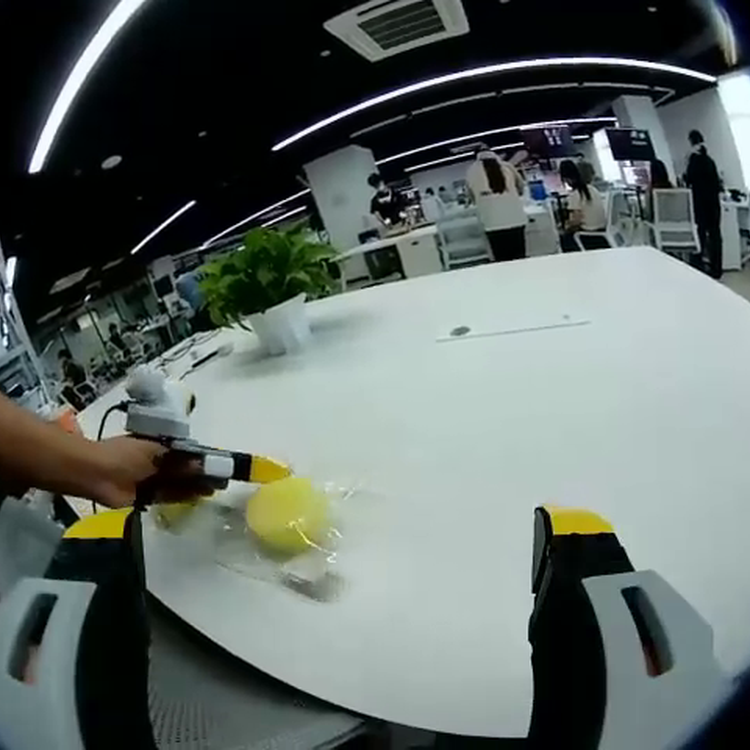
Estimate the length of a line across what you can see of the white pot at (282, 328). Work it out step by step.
True size: about 12.9 cm
Edge pixels: (260, 339), (306, 319)
Size in the image = sqrt((306 - 260)^2 + (339 - 319)^2) = 50 px
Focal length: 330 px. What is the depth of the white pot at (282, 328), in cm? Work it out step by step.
Depth = focal length * true size / size in the image = 330 * 12.9 / 50 = 85.1 cm
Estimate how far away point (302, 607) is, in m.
0.22
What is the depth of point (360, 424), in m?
0.45
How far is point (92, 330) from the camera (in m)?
4.91
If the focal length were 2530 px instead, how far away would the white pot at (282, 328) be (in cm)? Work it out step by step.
Depth = focal length * true size / size in the image = 2530 * 12.9 / 50 = 652.7 cm
